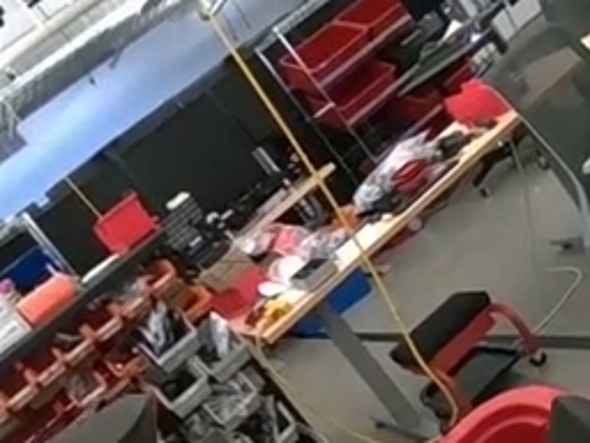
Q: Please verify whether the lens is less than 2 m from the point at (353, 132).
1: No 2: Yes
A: 1
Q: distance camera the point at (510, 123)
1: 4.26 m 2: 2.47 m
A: 2
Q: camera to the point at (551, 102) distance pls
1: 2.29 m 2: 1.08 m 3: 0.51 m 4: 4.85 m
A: 1
